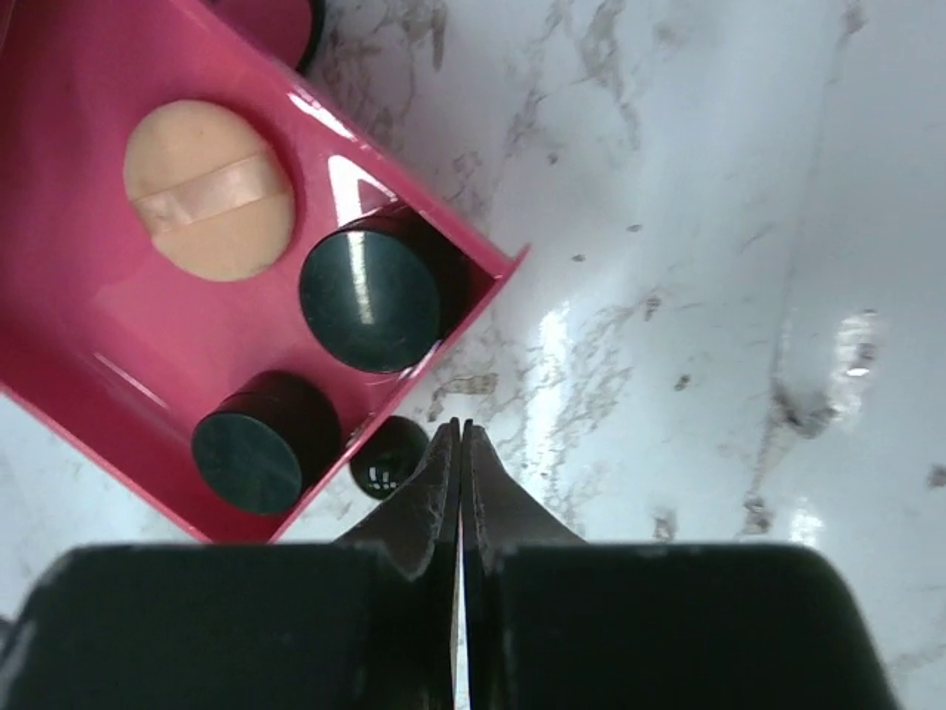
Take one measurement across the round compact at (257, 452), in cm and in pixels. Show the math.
True size ≈ 5.3 cm
Opposite edges: (216, 493), (318, 392)
Apparent size = √((318 - 216)² + (493 - 392)²) = 144 px
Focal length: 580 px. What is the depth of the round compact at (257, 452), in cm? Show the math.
Distance = focal length × true size / apparent size = 580 × 5.3 / 144 = 21.3 cm
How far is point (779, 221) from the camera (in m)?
0.19
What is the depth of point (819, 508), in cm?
20.3
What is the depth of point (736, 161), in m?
0.19
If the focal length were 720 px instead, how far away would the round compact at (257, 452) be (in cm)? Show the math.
Distance = focal length × true size / apparent size = 720 × 5.3 / 144 = 26.5 cm
